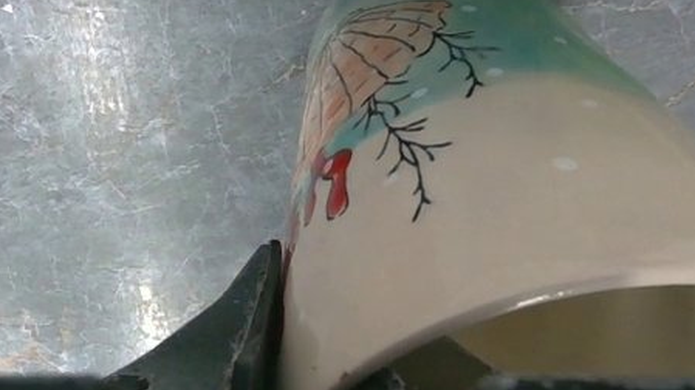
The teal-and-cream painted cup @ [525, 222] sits 0.071 m from the gripper's fingertips.
